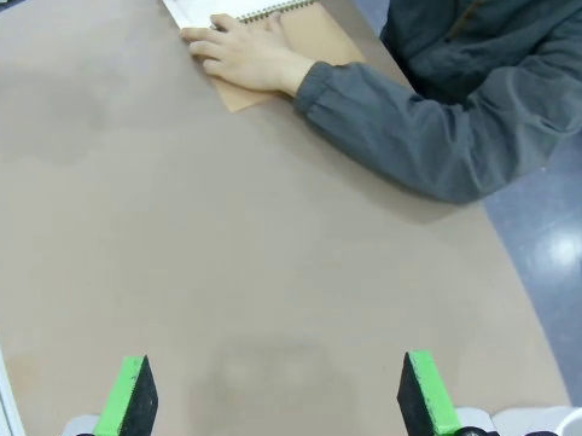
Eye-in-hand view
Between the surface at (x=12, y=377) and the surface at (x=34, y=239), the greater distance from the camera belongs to the surface at (x=34, y=239).
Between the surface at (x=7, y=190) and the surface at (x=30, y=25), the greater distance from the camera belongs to the surface at (x=30, y=25).
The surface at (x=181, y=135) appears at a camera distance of 51 cm.
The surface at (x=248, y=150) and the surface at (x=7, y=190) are 31 cm apart.
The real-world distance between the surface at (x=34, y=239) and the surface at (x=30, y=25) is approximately 38 cm.
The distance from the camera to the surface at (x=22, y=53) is 55 cm.
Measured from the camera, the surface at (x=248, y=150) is 51 cm away.
